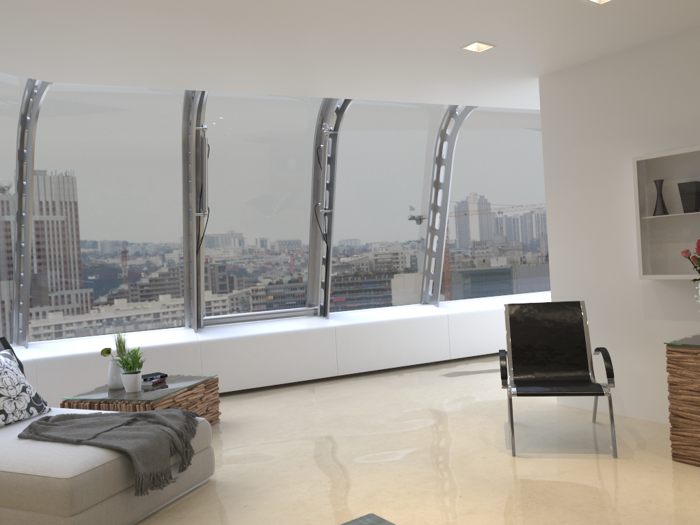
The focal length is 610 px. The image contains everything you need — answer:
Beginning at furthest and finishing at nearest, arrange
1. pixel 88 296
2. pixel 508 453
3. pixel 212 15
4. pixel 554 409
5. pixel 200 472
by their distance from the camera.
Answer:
pixel 88 296 > pixel 554 409 > pixel 508 453 > pixel 200 472 > pixel 212 15

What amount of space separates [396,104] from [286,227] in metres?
1.89

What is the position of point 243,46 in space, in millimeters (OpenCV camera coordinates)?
(-731, -1483, 4168)

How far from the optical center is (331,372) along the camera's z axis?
697 cm

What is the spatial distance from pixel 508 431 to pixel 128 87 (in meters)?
4.56

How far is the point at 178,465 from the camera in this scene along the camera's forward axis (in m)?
3.68

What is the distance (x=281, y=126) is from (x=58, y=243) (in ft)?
8.48

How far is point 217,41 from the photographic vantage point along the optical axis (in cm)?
404

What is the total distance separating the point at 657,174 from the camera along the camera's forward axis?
442 cm

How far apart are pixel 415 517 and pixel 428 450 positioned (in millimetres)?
1110

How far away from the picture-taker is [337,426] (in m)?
5.08

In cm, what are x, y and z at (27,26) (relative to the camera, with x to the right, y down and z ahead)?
(-192, -141, 361)

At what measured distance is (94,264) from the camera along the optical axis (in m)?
6.25

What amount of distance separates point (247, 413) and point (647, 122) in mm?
4234

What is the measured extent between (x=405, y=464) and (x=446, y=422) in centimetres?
105

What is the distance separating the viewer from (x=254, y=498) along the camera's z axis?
3637 mm

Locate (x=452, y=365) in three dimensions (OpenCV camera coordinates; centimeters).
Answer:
(128, 128, 751)

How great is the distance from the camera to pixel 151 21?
365 cm

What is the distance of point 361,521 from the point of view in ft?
10.5

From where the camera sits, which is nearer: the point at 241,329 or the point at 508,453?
the point at 508,453

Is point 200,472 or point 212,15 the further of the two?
point 200,472

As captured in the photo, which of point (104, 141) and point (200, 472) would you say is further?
point (104, 141)

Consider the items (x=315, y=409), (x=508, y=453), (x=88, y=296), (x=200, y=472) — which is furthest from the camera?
(x=88, y=296)
